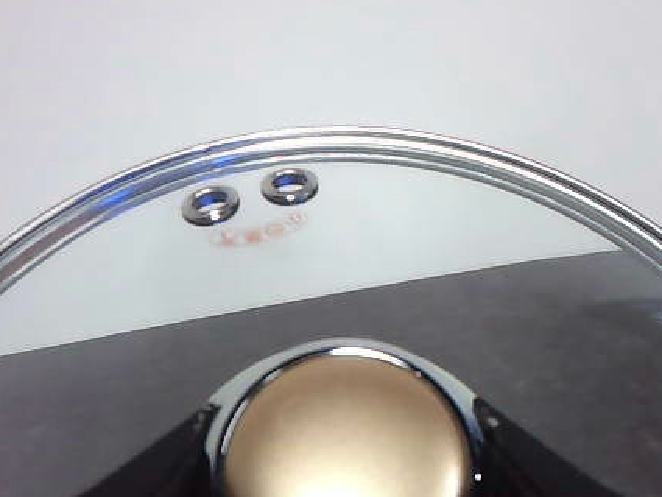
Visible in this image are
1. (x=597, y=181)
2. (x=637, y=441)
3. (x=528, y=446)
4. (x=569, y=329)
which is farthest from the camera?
(x=597, y=181)

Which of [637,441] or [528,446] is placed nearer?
[528,446]

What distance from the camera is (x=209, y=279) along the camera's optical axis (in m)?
0.877

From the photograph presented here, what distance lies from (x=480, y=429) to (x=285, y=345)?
737mm

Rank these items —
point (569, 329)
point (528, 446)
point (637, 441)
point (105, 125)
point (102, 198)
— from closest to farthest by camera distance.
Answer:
point (528, 446) → point (102, 198) → point (637, 441) → point (105, 125) → point (569, 329)

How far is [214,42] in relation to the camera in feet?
2.387

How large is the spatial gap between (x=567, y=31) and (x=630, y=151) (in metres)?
0.192

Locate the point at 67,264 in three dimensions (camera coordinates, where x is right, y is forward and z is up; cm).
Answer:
(-30.5, 82.8, -1.8)

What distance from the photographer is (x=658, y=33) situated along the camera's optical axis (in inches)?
32.63

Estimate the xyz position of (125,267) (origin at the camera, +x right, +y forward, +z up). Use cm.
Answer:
(-24.3, 84.4, -2.3)

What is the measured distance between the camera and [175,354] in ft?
2.774

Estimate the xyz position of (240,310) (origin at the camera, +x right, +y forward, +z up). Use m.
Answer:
(-0.117, 0.912, -0.081)

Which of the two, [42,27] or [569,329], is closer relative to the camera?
[42,27]

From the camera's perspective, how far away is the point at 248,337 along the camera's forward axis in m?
0.861

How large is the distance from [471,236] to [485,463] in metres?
0.839

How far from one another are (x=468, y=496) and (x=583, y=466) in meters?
0.614

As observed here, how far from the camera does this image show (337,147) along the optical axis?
0.726 ft

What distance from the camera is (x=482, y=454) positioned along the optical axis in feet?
0.351

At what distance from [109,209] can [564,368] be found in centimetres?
65.1

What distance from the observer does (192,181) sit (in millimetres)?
218

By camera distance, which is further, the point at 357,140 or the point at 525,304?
the point at 525,304

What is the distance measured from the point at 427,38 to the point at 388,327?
1.099 feet

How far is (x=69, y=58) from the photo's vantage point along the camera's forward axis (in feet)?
2.310
